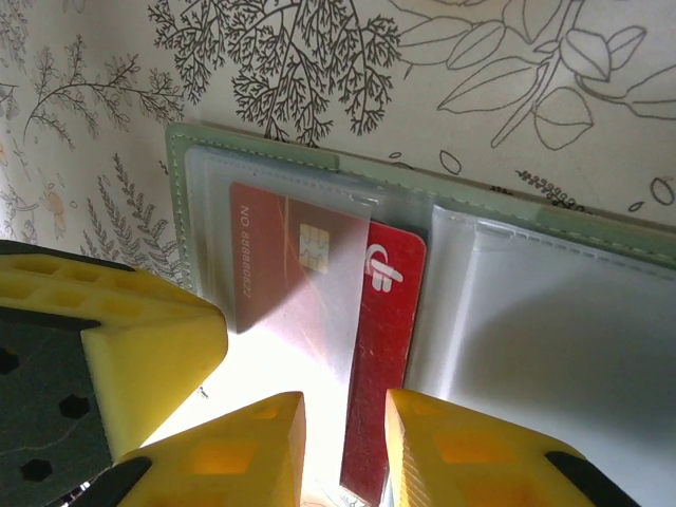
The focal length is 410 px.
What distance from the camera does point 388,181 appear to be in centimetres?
9.0

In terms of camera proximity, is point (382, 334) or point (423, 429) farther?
point (382, 334)

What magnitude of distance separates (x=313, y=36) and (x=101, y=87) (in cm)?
9.5

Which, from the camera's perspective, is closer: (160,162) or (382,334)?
(382,334)

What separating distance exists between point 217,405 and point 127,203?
8.8cm

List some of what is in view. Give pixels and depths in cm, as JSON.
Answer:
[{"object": "red credit card", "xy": [386, 318], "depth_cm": 9.9}]

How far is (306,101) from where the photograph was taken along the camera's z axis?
3.78 inches

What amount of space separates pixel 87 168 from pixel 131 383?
113 mm

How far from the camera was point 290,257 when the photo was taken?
4.40 inches

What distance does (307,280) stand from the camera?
0.11 m

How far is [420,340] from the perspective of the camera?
97 mm

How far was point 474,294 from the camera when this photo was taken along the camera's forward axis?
8.6 centimetres

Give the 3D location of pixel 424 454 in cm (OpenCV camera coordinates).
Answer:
(1.3, 3.1, 6.3)

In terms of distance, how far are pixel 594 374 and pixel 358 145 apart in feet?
0.22

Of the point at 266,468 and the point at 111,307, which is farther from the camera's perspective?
the point at 111,307

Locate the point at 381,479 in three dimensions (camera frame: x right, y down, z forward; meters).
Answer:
(0.012, 0.065, 0.119)

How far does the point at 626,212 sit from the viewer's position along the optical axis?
0.220 ft

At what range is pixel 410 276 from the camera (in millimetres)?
90
